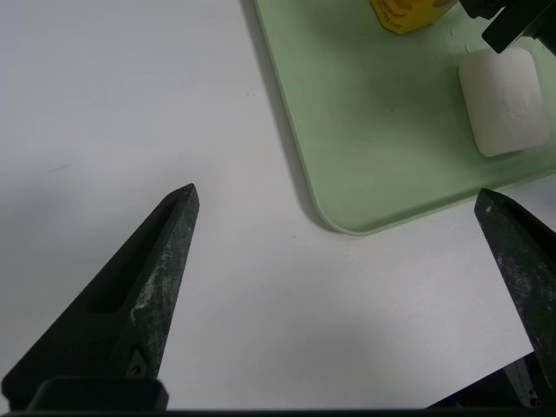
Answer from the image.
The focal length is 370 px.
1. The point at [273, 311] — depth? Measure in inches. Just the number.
10.0
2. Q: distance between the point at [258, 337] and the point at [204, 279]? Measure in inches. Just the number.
2.1
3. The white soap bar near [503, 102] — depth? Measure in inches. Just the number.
11.1
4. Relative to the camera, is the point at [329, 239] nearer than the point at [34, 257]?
no
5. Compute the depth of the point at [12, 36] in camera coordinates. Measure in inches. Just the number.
9.3
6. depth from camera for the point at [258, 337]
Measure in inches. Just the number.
9.8
